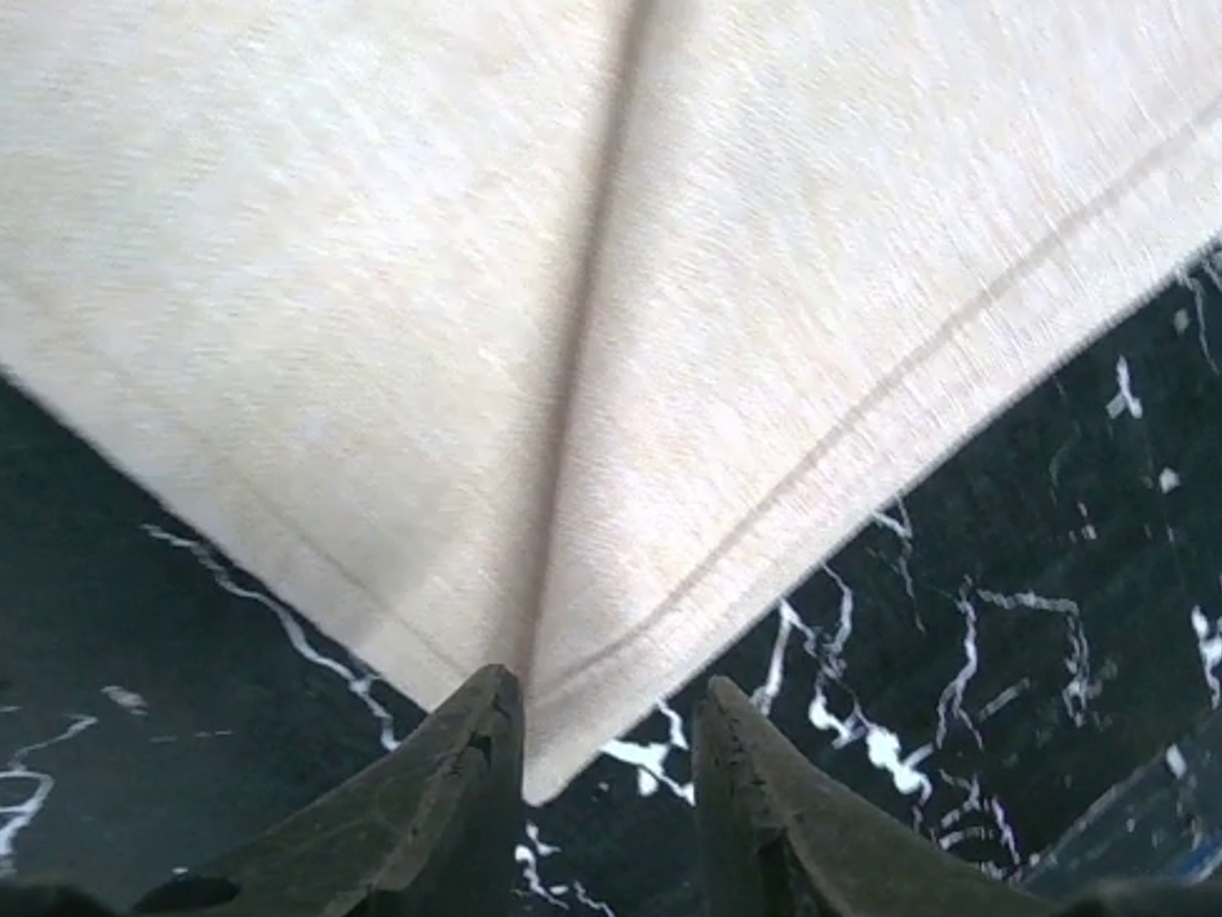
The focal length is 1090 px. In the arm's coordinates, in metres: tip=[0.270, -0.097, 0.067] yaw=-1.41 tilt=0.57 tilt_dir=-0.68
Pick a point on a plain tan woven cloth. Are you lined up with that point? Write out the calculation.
Plain tan woven cloth: at (524, 261)
Going straight down, the gripper lands at: (480, 533)
Error right in the image ≈ 0.010 m
Error up in the image ≈ 0.045 m
Image right, in the arm's axes = (cos(yaw), sin(yaw)) = (cos(-1.41), sin(-1.41)) = (0.160, -0.987)
Image up, in the arm's axes = (-sin(yaw), cos(yaw)) = (0.987, 0.160)
Move = error right · image right + error up · image up = 0.010 · (0.160, -0.987) + 0.045 · (0.987, 0.160) = (0.046, -0.003) m
New position = tip + move = (0.270, -0.097) + (0.046, -0.003) = (0.316, -0.100) m
Length of the move = √(0.046² + (-0.003)²) = 0.046 m
Lined up (within 0.02 m)? 0.046 ≥ 0.02, so no
